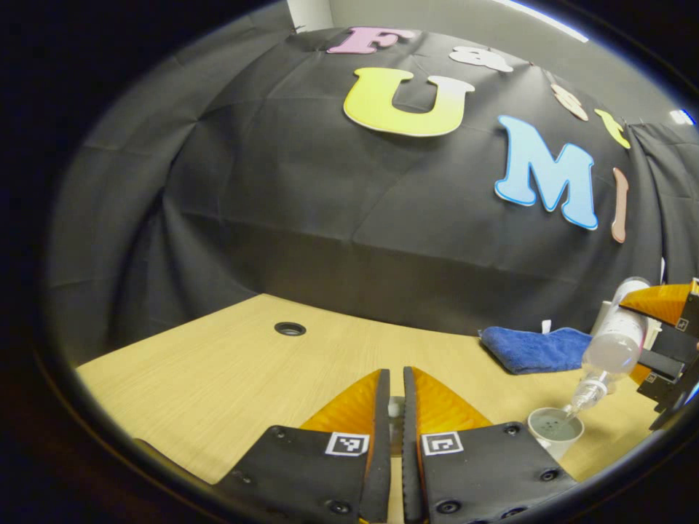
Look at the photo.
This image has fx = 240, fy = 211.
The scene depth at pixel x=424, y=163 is 47 cm.
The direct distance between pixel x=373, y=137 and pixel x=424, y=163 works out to 14 cm.
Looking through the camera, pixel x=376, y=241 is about 49 cm away.
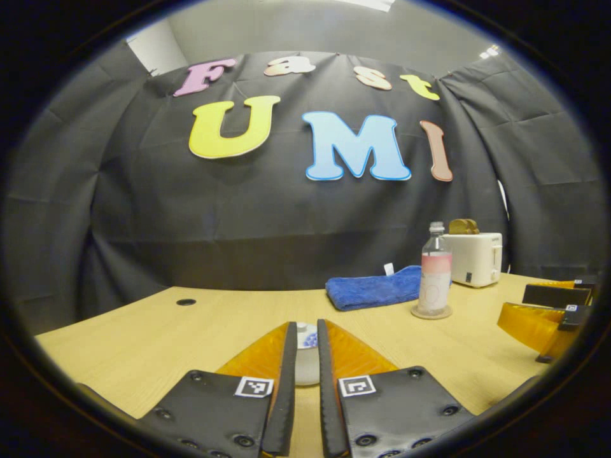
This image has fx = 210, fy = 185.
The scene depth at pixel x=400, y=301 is 43 cm.
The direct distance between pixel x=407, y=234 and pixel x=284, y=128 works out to 60 cm.
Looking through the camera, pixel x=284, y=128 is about 64 cm away.
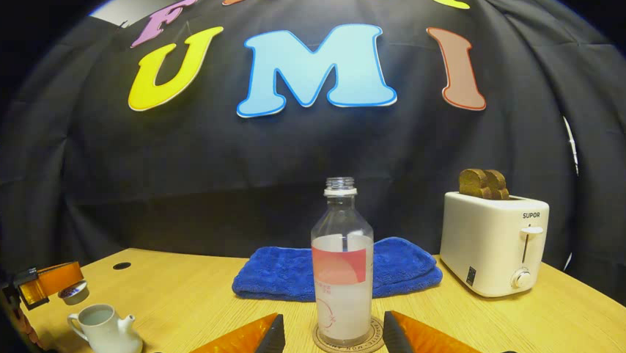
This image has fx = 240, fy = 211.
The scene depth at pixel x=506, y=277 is 21 cm.
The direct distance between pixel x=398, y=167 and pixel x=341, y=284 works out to 37 cm.
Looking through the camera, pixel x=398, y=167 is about 49 cm away.
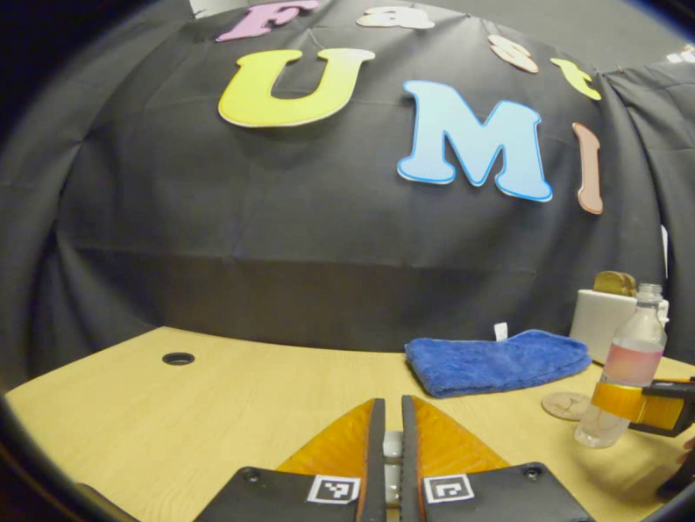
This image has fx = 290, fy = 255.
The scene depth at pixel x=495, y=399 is 31 cm.
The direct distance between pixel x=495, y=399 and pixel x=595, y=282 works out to 40 cm.
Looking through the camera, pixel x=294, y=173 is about 53 cm away.
